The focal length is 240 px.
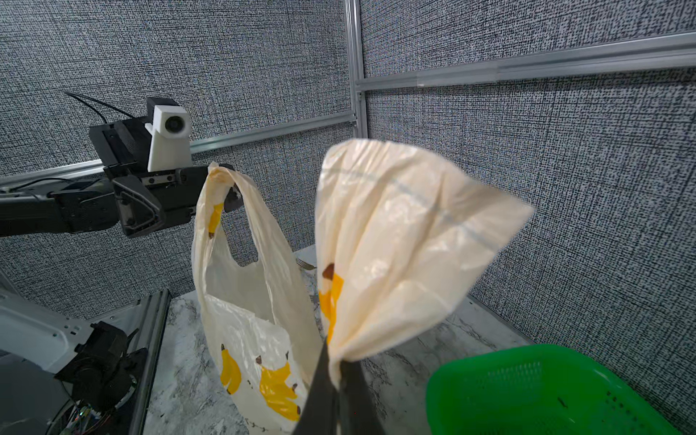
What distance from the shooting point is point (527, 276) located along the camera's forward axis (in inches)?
18.91

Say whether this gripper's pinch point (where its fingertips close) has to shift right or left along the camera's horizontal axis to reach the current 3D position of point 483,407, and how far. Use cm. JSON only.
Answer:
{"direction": "right", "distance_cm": 22.6}

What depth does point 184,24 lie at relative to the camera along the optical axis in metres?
0.601

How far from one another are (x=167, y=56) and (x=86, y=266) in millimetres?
566

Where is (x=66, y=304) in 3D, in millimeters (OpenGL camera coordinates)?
(-746, -238, -665)

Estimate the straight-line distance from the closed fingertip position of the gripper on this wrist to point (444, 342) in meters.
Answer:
0.527

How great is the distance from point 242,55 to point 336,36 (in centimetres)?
29.7

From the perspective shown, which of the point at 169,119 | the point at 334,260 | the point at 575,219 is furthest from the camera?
the point at 575,219

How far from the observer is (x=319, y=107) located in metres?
0.814

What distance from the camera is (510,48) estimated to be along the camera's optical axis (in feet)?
1.335

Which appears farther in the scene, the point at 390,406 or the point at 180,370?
the point at 180,370

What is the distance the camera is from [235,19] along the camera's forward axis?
0.644 meters

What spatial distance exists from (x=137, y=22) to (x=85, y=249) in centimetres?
55.1

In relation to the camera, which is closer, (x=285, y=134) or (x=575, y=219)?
(x=575, y=219)

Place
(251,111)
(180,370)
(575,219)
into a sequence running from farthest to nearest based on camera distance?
1. (251,111)
2. (180,370)
3. (575,219)

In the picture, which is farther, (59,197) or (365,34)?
(365,34)

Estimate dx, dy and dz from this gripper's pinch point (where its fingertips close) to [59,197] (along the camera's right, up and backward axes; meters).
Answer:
(-0.366, 0.067, -0.222)

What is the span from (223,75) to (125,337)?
62.4 cm

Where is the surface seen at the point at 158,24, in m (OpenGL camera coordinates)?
(-0.431, 0.416, -0.580)

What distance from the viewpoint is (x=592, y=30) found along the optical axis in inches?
12.33

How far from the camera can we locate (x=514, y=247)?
492 mm

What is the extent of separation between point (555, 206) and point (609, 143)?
111 mm

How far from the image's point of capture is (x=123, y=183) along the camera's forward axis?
26.7 cm

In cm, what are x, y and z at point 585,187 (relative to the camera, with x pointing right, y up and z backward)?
(37.2, 3.4, -36.7)

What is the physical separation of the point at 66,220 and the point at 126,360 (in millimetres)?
394

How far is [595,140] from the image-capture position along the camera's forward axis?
1.133ft

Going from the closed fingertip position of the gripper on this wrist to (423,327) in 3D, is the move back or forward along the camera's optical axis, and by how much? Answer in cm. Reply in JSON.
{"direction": "back", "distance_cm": 2.8}
